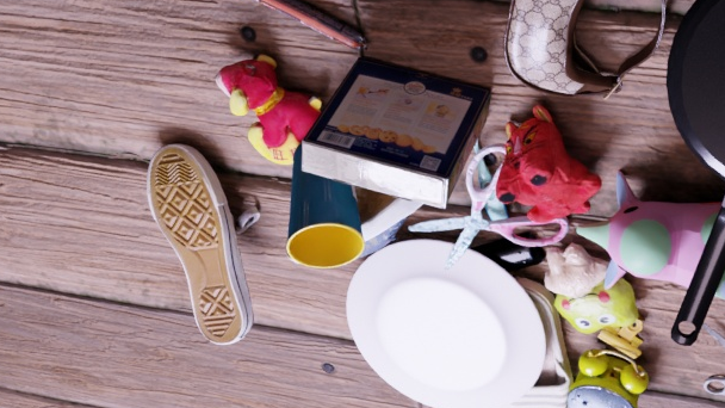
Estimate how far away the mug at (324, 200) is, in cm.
112.8
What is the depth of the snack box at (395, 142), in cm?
105.4
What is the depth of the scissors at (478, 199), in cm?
114.8
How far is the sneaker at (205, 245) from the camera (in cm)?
128.2
